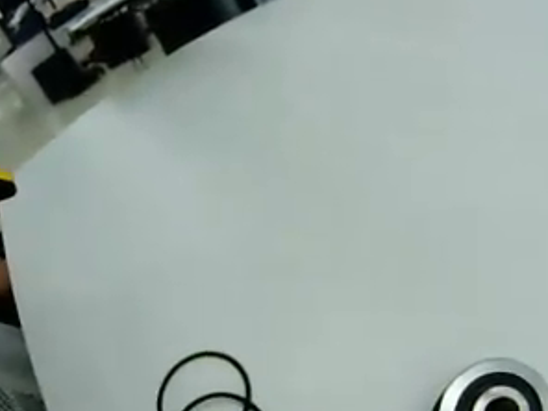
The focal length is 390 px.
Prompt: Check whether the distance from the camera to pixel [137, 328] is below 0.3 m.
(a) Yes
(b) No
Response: a

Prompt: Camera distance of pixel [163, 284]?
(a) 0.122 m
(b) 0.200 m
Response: b

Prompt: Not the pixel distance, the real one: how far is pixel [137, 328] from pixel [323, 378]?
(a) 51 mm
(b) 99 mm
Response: b

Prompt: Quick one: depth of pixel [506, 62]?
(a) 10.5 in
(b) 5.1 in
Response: a

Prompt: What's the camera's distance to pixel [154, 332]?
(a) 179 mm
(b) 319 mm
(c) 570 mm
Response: a

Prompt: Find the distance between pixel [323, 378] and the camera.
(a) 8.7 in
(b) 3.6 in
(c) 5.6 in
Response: c

